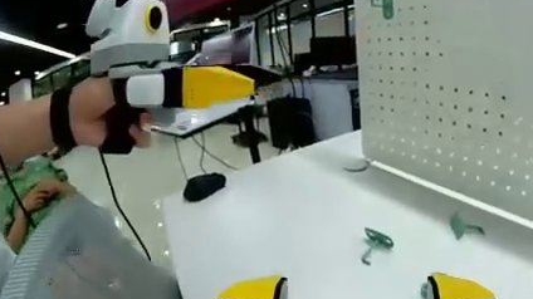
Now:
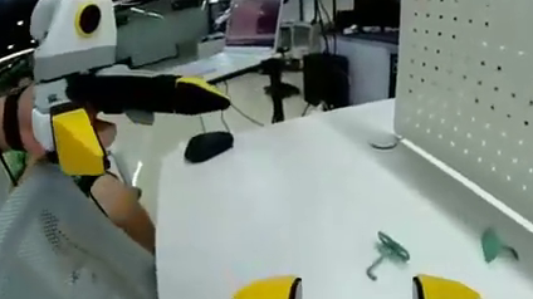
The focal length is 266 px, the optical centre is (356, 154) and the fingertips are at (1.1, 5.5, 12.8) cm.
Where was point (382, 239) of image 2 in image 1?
[369, 234]
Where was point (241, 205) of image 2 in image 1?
[244, 229]
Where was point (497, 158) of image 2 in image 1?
[464, 164]
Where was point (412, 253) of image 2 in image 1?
[394, 240]
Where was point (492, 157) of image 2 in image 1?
[459, 164]
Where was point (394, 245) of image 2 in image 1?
[379, 236]
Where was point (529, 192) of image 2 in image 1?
[498, 186]
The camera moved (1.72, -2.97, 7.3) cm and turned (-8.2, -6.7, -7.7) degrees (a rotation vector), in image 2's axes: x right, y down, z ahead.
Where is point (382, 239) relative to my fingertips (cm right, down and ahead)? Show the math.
Match in image 1: (369, 234)
Lens distortion: small
Without the rotation = (369, 234) rotated by (8.2, 6.7, 7.7) degrees = (391, 198)
Parallax in y = 198 - 239 = -41 px
Pixels from centre = 198 - 154 = 44 px
Depth = (focal length * move down - pixels from centre * move ahead) / parallax = (266 * (-2.97) - 44 * 7.3) / (-41) = (-790.02 - 321.2) / (-41) = -1111.22 / (-41) = 27.1 cm
Right of the camera ~ 2.8 cm
Down from the camera ~ 9.0 cm
Offset = (right, down, depth) - fingertips = (2.8, 9.0, 27.1) - (1.1, 5.5, 12.8) = (1.7, 3.5, 14.3) cm
Between the fingers? no
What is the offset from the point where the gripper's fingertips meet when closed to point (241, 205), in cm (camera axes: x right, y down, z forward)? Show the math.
Match in image 1: (244, 229)
Lens distortion: too large to triangulate
Depth ~ 32.4 cm
Right of the camera ~ -15.1 cm
Down from the camera ~ 6.7 cm
Offset = (right, down, depth) - fingertips = (-15.1, 6.7, 32.4) - (1.1, 5.5, 12.8) = (-16.2, 1.2, 19.6) cm
Between the fingers? no
